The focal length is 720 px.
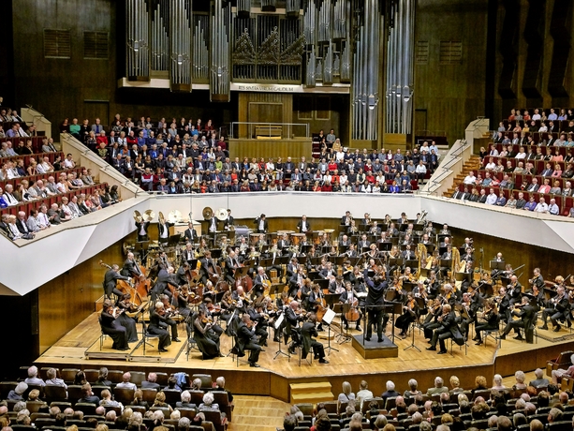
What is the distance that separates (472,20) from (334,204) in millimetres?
9244

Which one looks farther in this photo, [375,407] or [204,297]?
[204,297]

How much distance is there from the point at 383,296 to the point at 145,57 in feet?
43.0

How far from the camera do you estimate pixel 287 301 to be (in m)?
12.7

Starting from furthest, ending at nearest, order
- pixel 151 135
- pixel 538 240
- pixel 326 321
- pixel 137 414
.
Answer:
pixel 151 135 → pixel 538 240 → pixel 326 321 → pixel 137 414

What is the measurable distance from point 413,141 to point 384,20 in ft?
13.2

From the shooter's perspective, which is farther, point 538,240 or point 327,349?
point 538,240

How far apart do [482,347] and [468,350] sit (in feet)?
1.36

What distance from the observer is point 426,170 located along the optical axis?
2157 centimetres

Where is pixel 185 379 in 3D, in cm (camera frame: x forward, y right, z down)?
(1053, -146, 238)

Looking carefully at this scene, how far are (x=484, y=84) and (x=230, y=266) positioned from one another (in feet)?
46.5

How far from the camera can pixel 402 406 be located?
344 inches

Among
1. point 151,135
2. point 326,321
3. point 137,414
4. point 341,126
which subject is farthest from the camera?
point 341,126

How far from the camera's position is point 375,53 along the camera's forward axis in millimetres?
22921

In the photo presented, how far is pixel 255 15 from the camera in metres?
22.8

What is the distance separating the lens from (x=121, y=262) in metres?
17.4

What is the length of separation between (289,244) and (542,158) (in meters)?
6.77

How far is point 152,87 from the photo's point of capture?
2274 centimetres

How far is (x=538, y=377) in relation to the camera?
9938mm

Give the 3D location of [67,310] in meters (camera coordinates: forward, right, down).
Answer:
(13.73, -4.12, 1.79)

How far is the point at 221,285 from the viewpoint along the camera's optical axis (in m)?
13.4

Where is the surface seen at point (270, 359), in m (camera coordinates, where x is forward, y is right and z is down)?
(12.33, -0.29, 2.45)

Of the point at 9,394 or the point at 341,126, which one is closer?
the point at 9,394
